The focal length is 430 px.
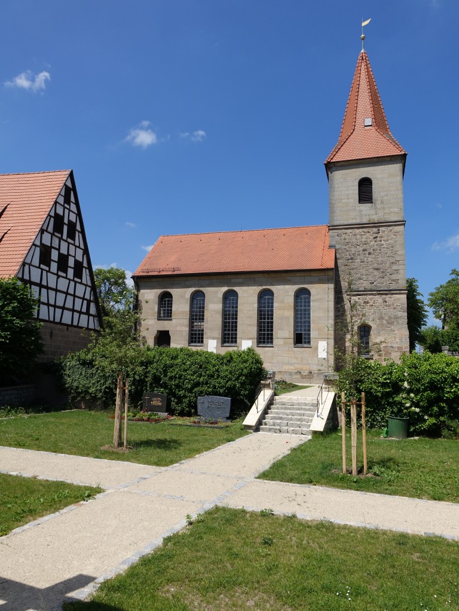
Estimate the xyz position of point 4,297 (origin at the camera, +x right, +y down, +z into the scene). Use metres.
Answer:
(-9.43, -0.34, 17.91)

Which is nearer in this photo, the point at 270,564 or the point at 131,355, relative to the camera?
the point at 270,564

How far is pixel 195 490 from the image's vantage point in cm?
759

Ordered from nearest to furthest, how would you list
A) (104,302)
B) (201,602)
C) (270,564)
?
1. (201,602)
2. (270,564)
3. (104,302)

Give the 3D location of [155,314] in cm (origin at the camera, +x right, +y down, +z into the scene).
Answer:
(-531, 67, 3077)

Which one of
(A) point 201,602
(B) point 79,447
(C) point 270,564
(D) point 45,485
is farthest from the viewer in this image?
(B) point 79,447

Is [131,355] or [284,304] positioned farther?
[284,304]

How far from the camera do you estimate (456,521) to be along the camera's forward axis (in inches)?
251

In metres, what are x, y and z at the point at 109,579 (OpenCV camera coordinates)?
(-1.21, 2.78, 4.33)

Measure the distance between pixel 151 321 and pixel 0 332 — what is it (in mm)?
13872

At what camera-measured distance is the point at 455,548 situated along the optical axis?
5.34 metres

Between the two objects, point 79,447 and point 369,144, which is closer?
point 79,447

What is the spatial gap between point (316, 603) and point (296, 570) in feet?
2.05

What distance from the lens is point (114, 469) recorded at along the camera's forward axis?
29.4 ft

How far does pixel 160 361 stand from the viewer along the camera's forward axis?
1895 cm

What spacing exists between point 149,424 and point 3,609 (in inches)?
477

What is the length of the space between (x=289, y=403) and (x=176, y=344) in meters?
14.0

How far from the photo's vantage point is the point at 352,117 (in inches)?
1206

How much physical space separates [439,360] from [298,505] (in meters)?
10.1

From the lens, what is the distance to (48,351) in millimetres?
21906

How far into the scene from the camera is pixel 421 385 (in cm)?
1459

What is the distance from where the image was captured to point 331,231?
94.0ft

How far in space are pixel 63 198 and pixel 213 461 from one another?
19.0 meters
